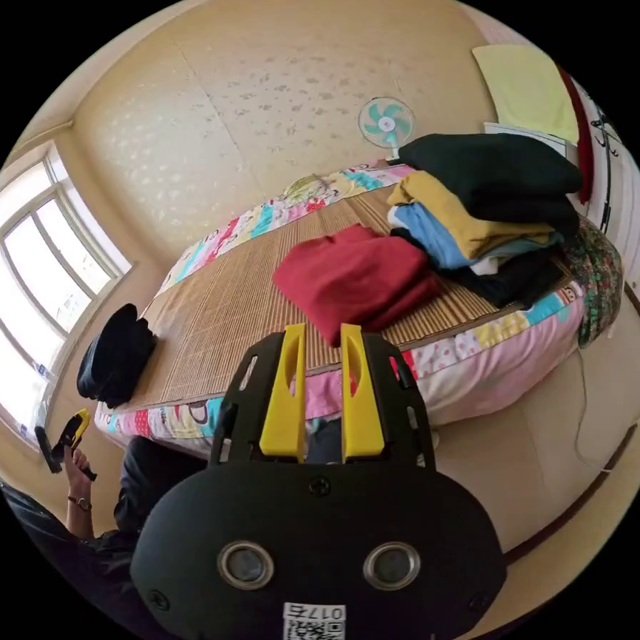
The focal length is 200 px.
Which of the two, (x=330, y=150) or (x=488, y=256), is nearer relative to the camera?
(x=488, y=256)

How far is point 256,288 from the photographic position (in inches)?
27.67

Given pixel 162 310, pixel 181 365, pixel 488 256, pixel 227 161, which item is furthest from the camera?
pixel 227 161

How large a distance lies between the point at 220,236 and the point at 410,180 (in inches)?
65.97

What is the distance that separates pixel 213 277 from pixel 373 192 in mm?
961

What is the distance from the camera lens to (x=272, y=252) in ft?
2.885

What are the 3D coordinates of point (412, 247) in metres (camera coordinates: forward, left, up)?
(0.367, -0.185, 0.147)

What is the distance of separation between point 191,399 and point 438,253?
686 mm

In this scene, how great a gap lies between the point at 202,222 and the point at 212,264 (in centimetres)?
109.5

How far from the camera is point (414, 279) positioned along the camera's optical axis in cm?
37.2

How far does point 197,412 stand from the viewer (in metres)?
0.414

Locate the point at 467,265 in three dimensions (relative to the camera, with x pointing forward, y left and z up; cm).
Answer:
(32.2, -28.2, 10.8)

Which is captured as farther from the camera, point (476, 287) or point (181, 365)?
point (181, 365)

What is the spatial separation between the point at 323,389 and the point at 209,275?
3.249 feet

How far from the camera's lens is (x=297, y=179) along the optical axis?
5.365 feet

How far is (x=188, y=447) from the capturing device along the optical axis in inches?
17.41

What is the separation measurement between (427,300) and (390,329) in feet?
0.356

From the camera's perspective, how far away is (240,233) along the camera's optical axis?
1352 mm

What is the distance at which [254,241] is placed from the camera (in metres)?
1.086

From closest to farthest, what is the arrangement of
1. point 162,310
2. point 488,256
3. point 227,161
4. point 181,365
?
1. point 488,256
2. point 181,365
3. point 162,310
4. point 227,161

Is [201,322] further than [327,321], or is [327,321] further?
[201,322]

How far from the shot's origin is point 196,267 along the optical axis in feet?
4.205

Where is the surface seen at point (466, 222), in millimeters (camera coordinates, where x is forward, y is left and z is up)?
(276, -254, 175)
